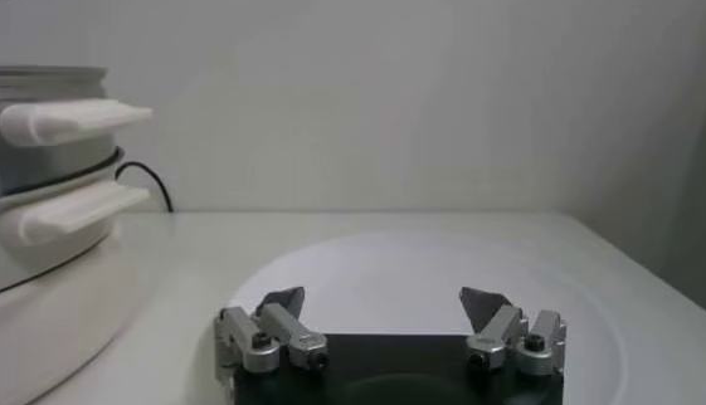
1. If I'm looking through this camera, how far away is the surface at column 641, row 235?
roughly 67.1 cm
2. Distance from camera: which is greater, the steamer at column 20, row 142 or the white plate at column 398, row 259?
the white plate
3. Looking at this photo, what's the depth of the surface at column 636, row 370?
roughly 31.5 cm
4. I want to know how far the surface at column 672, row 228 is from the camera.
roughly 66.6 cm
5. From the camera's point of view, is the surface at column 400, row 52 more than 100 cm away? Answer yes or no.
no
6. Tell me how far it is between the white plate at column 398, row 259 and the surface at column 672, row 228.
roughly 52.2 cm
